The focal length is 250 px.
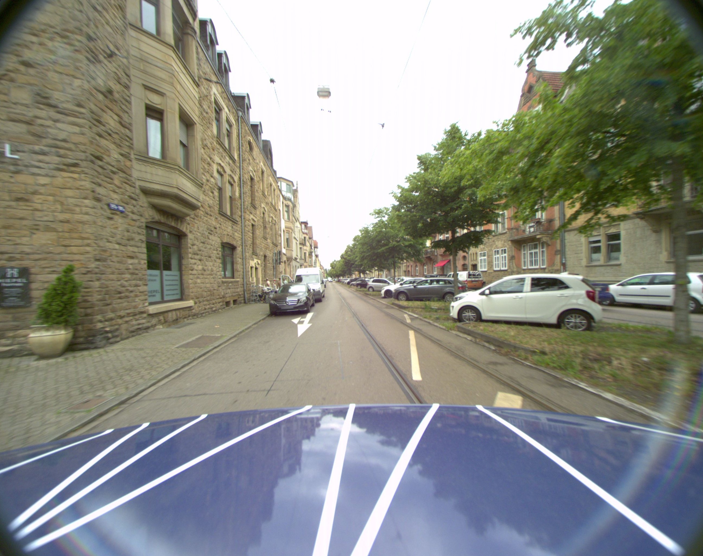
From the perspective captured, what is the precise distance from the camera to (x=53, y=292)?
16.3 ft

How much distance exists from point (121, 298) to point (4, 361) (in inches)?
82.8

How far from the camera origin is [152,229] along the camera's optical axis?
8.04m

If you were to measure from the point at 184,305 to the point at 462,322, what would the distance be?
9.80 m

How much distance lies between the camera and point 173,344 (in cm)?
662

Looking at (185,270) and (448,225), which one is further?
(448,225)

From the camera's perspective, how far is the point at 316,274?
18.1 m

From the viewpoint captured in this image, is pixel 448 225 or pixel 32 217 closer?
pixel 32 217

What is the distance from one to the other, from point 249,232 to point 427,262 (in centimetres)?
3203

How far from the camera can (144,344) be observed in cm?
659

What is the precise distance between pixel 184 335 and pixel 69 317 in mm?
2729

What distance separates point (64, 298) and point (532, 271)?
25.4 m

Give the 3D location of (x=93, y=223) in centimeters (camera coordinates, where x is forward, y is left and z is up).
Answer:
(574, 594, 124)

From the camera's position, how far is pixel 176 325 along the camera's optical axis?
857 centimetres

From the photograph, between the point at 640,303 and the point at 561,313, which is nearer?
the point at 561,313

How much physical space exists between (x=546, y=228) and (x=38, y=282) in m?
25.5

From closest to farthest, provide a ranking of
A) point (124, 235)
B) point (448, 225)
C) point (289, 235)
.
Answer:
point (124, 235) < point (448, 225) < point (289, 235)

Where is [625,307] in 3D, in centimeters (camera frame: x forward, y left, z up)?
(1103, -1233, -135)

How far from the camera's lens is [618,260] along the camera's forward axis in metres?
14.3

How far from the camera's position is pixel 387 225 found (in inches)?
753

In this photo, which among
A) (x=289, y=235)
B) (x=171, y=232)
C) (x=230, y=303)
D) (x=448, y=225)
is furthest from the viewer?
(x=289, y=235)

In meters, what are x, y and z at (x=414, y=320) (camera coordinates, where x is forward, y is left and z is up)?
(9.33, -2.39, -1.61)

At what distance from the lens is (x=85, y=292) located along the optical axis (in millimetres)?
5524
